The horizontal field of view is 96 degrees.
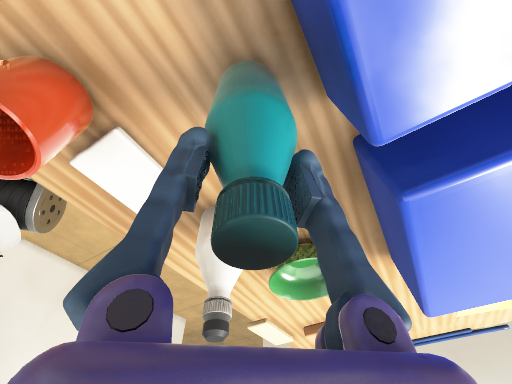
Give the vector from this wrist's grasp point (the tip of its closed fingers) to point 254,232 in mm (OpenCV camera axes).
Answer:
(3, 31, -57)

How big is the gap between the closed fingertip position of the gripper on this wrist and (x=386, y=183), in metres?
0.134

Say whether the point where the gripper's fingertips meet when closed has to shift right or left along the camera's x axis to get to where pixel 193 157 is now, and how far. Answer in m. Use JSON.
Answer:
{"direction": "left", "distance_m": 0.025}

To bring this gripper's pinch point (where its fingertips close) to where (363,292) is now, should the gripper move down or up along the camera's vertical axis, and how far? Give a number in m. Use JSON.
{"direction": "down", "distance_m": 0.050}

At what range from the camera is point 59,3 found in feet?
0.593

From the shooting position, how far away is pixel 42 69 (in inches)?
7.37

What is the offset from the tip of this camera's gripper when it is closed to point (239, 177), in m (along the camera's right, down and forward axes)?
(-0.003, 0.011, -0.039)

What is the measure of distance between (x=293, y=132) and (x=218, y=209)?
73mm

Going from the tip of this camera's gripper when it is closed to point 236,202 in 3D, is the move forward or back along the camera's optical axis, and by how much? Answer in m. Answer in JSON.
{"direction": "back", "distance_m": 0.055}

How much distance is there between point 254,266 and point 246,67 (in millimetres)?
152

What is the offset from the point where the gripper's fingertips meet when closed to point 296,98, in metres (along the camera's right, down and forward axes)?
(0.045, -0.078, 0.100)

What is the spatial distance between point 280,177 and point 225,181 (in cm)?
2.5

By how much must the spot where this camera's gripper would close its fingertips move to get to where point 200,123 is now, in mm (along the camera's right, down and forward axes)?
(-56, -56, 112)

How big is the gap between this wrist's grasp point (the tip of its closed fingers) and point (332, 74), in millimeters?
90

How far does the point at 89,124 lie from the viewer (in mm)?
236

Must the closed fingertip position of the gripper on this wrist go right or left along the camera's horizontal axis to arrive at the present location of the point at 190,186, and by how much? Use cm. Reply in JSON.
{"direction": "left", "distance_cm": 2.4}

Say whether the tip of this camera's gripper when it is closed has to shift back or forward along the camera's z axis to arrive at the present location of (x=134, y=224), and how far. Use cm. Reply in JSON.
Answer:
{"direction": "back", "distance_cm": 6.3}

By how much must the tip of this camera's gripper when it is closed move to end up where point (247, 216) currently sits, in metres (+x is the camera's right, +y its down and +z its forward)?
(0.001, 0.025, -0.062)

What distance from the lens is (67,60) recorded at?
0.674ft

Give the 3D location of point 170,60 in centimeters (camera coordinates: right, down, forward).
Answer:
(-7.8, -12.0, 20.8)
